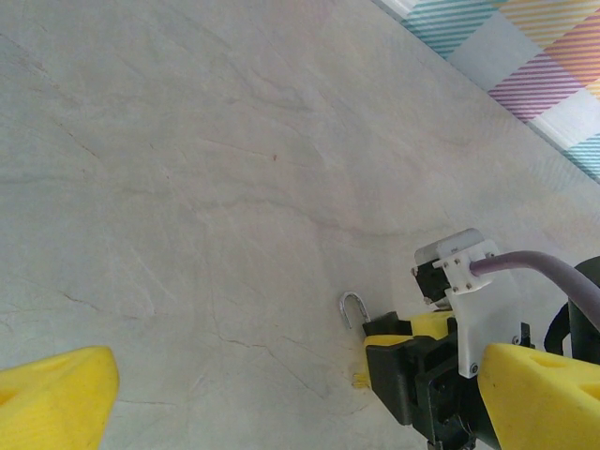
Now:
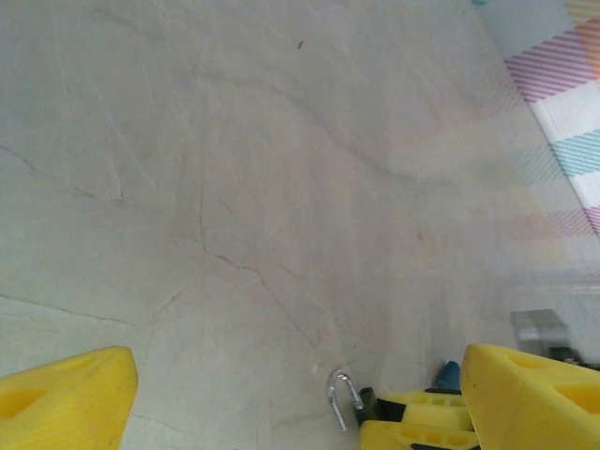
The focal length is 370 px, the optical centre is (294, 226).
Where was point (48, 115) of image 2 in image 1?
[101, 271]
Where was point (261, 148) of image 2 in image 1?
[253, 249]
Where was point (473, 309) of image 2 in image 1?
hidden
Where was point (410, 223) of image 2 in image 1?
[404, 273]
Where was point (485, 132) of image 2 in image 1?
[476, 166]
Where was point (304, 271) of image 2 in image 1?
[305, 338]
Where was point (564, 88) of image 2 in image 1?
[557, 100]
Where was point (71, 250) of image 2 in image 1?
[127, 359]
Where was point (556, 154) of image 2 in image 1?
[574, 158]
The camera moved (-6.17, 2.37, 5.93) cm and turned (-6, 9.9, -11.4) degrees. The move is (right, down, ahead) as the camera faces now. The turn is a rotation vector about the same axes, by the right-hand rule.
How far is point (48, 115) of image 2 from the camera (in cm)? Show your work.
Match in image 1: (101, 271)
Lens distortion: small
Without the rotation = (101, 271) rotated by (6, -9.9, 11.4) degrees = (10, 185)
Shift in y = 185 - 115 = 70 px
Pixels from centre = 185 - 226 = -41 px
Depth = (focal length × move down - pixels from centre × move ahead) / shift = (370 × 2.37 - (-41) × 5.93) / 70 = (876.9 - (-243.13)) / 70 = 1120.03 / 70 = 16.0 cm
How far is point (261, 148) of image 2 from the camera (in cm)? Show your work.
Match in image 1: (253, 249)
Lens distortion: small
Without the rotation = (253, 249) rotated by (6, -9.9, 11.4) degrees = (187, 195)
Shift in x = 187 - 261 = -74 px
Pixels from centre = 187 - 294 = -107 px
Depth = (focal length × move right - pixels from centre × move ahead) / shift = (370 × (-6.17) - (-107) × 5.93) / (-74) = (-2282.9 - (-634.51)) / (-74) = -1648.39 / (-74) = 22.3 cm
